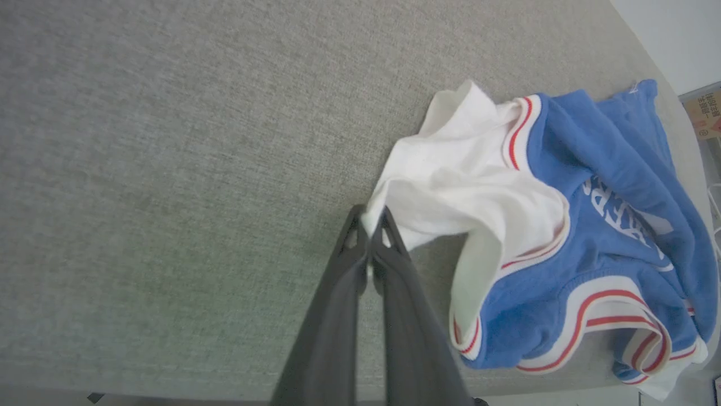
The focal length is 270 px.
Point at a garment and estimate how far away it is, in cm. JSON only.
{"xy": [614, 271], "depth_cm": 18.5}
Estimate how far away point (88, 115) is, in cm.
8.5
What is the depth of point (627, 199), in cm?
19.7
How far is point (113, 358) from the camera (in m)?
0.090
